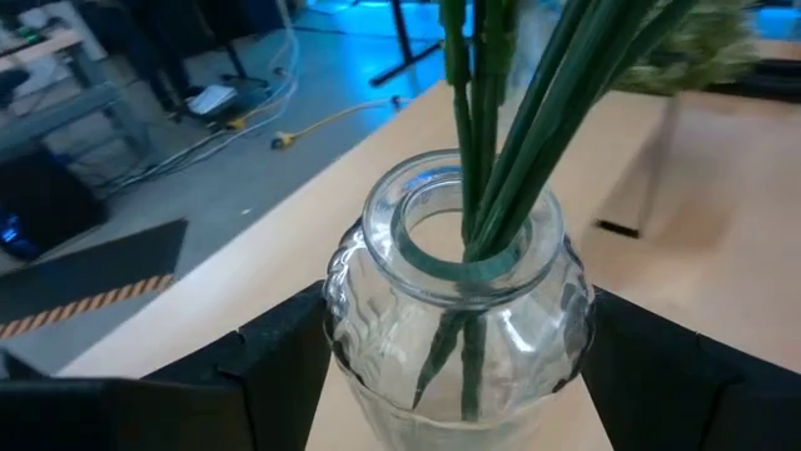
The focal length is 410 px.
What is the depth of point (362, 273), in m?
0.09
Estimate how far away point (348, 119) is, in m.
2.89
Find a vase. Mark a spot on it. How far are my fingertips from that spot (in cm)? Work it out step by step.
Where the fingertips would meet: pixel (441, 300), depth: about 11.0 cm
Vase: pixel (402, 282), depth: about 8.1 cm
Ahead = object depth - fingertip depth = 8.1 - 11.0 = -2.9 cm
Right of the fingertips: about -1.0 cm
Down from the fingertips: about -0.8 cm
Total distance = sqrt(ahead^2 + right^2 + down^2) = sqrt((-2.9)^2 + (-1.0)^2 + (-0.8)^2) = 3.2 cm
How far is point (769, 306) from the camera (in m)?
0.32
